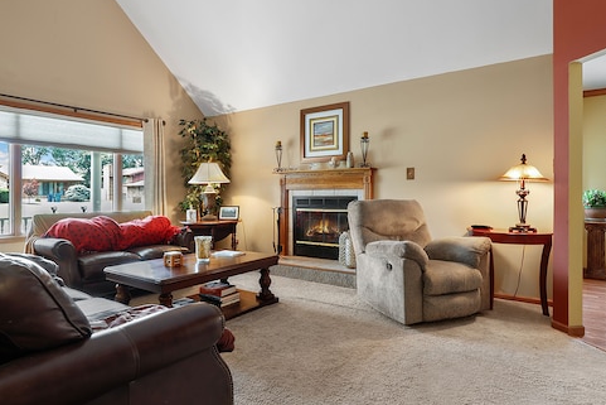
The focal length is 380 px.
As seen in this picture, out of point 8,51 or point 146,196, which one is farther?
point 146,196

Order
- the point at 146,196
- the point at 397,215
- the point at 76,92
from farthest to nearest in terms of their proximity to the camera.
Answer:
the point at 146,196, the point at 76,92, the point at 397,215

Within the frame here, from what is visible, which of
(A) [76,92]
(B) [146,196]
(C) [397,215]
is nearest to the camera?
(C) [397,215]

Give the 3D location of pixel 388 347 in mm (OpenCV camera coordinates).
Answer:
(568, 970, 2634)

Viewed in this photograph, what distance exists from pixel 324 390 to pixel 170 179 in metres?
4.46

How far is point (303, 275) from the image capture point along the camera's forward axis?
4.67 metres

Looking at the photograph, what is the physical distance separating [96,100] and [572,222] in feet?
17.2

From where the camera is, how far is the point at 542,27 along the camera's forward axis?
11.7 ft

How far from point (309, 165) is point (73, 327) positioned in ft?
13.7

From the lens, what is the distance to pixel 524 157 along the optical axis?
11.9 ft

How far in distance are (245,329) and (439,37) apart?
3397 mm

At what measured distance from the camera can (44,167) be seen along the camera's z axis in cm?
453

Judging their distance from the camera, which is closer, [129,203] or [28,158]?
[28,158]

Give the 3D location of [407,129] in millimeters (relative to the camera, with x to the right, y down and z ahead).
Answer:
(1202, -852, 4495)

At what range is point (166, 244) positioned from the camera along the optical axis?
172 inches

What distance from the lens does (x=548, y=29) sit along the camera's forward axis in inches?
140

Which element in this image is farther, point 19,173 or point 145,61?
point 145,61

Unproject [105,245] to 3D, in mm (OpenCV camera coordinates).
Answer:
(-2032, 437, 3827)

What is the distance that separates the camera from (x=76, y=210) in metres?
4.84

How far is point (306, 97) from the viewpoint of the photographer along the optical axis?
5220 mm

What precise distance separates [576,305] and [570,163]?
3.45 feet

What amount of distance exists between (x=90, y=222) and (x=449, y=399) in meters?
3.54

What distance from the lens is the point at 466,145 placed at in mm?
4148
